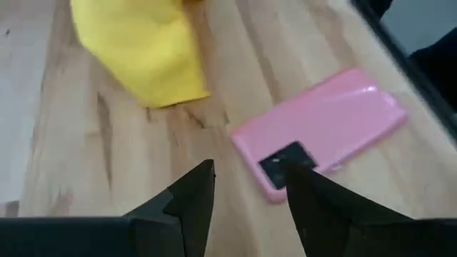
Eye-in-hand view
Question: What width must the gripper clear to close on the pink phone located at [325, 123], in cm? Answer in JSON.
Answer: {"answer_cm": 7.1}

